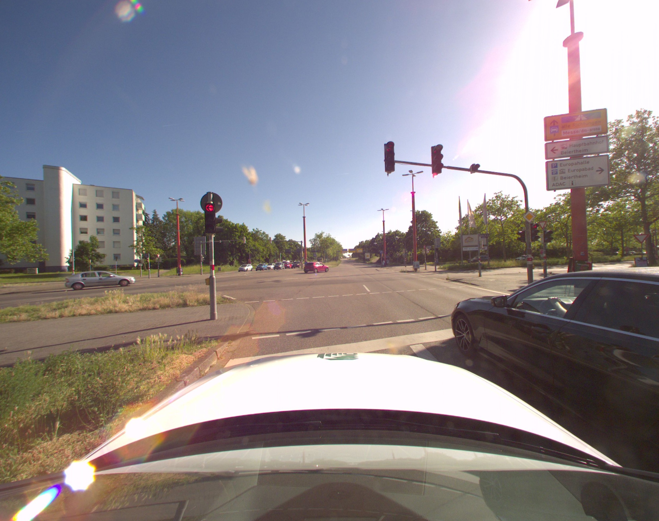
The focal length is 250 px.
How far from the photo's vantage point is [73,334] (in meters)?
5.78

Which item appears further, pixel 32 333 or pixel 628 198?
pixel 628 198

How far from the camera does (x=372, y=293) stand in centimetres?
1155

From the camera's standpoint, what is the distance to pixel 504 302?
116 inches

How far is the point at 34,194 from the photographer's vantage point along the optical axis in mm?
49180

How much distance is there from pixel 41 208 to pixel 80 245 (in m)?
16.7

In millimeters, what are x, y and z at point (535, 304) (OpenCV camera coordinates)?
(2436, 540, 2976)

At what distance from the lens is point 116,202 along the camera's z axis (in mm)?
55513

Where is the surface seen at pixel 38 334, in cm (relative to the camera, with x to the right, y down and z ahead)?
(-705, 178, 588)

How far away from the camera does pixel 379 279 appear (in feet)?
62.8

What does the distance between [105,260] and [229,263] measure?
25.5m

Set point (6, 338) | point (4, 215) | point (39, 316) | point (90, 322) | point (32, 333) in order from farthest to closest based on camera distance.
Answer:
point (4, 215), point (39, 316), point (90, 322), point (32, 333), point (6, 338)

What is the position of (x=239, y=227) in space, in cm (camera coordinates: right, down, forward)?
(-2508, -834, 6558)

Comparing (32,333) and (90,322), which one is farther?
(90,322)

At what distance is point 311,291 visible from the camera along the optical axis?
12675 millimetres

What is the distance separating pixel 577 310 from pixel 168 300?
11302mm

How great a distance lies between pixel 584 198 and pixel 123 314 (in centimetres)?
3976

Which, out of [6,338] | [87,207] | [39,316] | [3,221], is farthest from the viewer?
[87,207]

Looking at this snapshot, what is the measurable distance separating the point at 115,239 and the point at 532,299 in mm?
73612

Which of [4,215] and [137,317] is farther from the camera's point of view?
[4,215]

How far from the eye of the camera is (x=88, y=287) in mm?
18977

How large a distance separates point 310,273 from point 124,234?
5241 cm

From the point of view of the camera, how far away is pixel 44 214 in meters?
47.1
